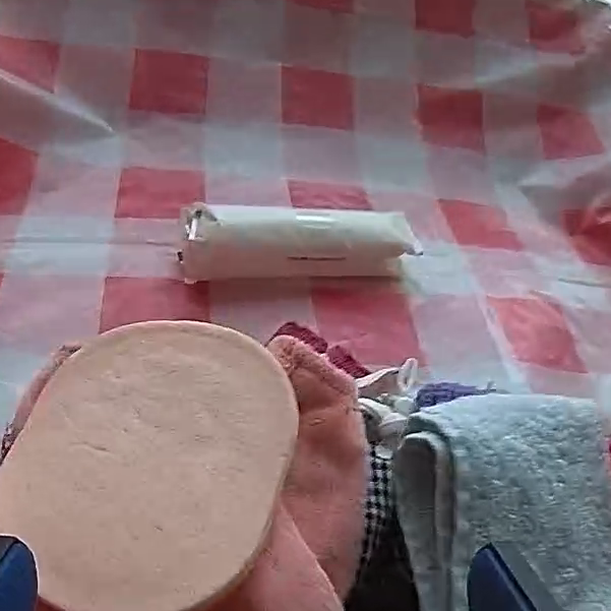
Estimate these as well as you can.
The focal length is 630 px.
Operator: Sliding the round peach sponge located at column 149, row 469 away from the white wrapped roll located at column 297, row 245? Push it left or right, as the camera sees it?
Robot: left
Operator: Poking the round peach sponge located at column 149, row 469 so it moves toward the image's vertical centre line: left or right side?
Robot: left
